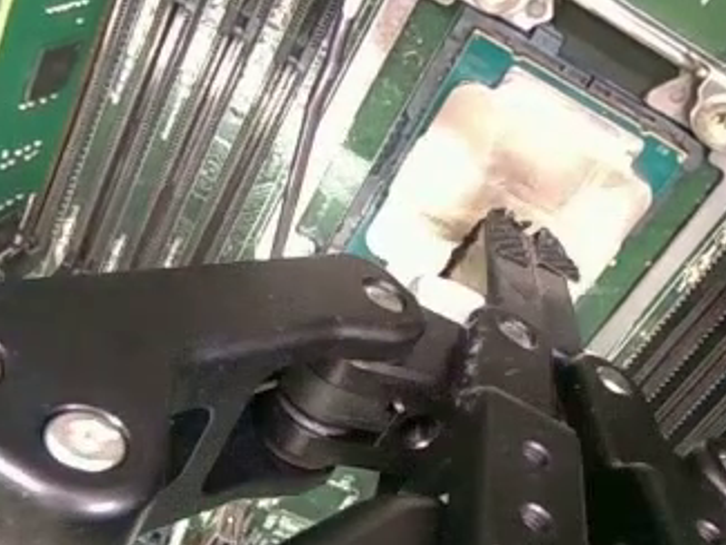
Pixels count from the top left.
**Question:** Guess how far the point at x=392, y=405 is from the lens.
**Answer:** Roughly 4.3 inches.

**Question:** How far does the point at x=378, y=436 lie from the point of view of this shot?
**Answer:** I'd say 4.4 inches.

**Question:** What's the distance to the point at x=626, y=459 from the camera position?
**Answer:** I'd estimate 4.1 inches.

